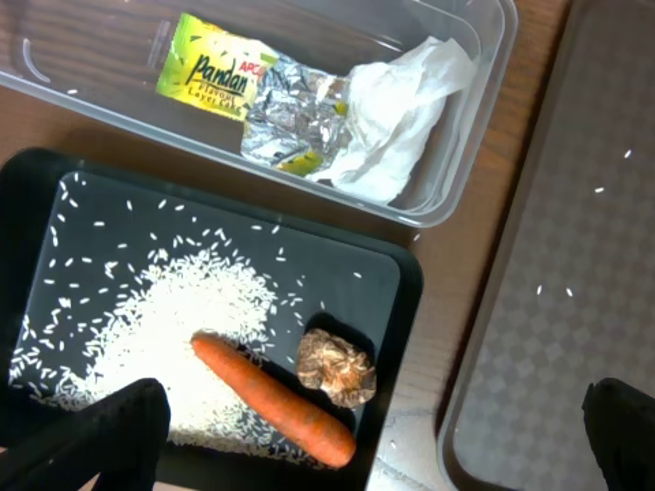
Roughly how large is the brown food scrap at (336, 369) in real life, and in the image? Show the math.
Actual span ≈ 6.2 cm
Endpoints: (299, 347), (374, 393)
Span in the image = √((374 - 299)² + (393 - 347)²) = 88 px
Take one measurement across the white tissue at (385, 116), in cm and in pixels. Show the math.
Actual span ≈ 11.4 cm
Endpoints: (340, 188), (434, 38)
Span in the image = √((434 - 340)² + (188 - 38)²) = 177 px
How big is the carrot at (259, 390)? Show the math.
Actual span ≈ 13.6 cm
Endpoints: (191, 342), (351, 456)
Span in the image = √((351 - 191)² + (456 - 342)²) = 196 px
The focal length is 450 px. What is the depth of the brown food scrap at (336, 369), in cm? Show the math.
Depth = focal length × actual span / span in the image = 450 × 6.2 / 88 = 31.7 cm
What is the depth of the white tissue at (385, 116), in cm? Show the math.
Depth = focal length × actual span / span in the image = 450 × 11.4 / 177 = 29.0 cm
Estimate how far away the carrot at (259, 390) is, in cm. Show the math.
Depth = focal length × actual span / span in the image = 450 × 13.6 / 196 = 31.2 cm
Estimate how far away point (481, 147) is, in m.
0.326
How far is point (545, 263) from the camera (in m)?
0.331
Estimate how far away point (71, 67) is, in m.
0.307
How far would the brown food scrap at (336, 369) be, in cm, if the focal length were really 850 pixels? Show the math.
Depth = focal length × actual span / span in the image = 850 × 6.2 / 88 = 59.9 cm
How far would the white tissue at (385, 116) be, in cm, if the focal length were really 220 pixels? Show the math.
Depth = focal length × actual span / span in the image = 220 × 11.4 / 177 = 14.2 cm
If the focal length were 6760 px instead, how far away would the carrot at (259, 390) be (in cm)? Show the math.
Depth = focal length × actual span / span in the image = 6760 × 13.6 / 196 = 469.1 cm
